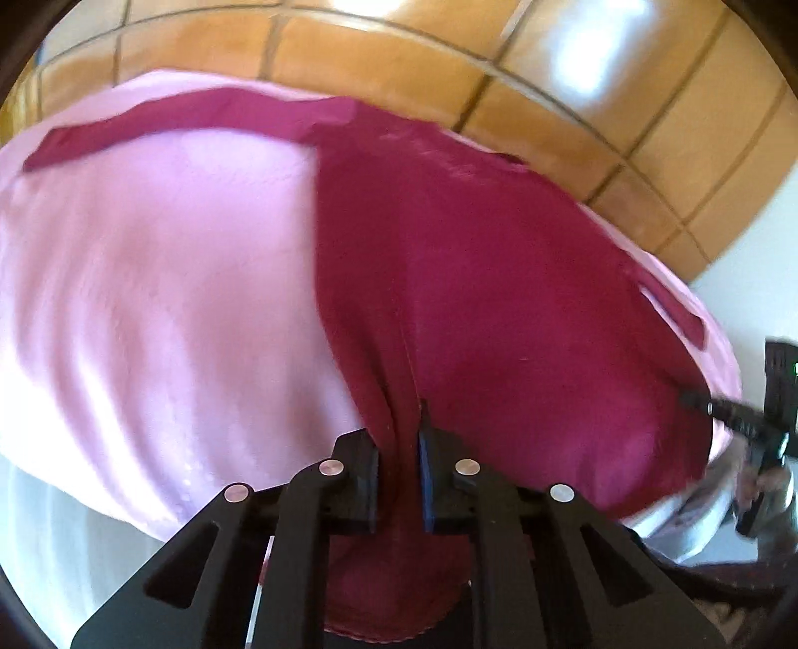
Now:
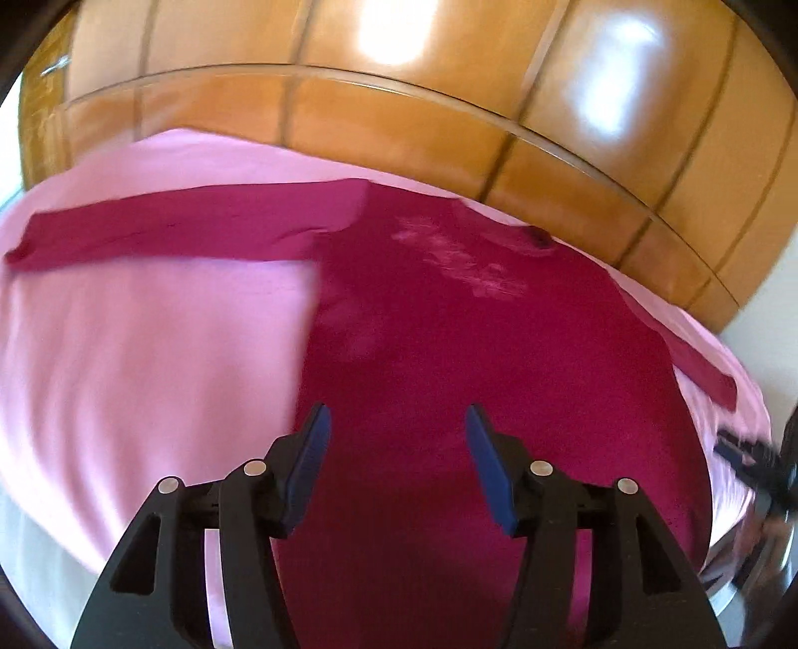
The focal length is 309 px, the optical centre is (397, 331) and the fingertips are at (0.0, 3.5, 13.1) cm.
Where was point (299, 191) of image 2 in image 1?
[288, 105]
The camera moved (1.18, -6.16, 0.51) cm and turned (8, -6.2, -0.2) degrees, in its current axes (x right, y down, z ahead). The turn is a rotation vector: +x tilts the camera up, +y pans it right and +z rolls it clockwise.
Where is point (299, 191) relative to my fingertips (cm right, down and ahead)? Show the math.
Match in image 1: (288, 105)
Lens distortion: too large to triangulate
Depth by eye: about 28.3 cm
Right of the camera: about -10.1 cm
Down from the camera: about -14.3 cm
From the fingertips = (right, down, depth) - fingertips = (-10.1, -14.3, 28.3) - (0.0, 3.5, 13.1) = (-10.1, -17.8, 15.2) cm
Between the fingers? no
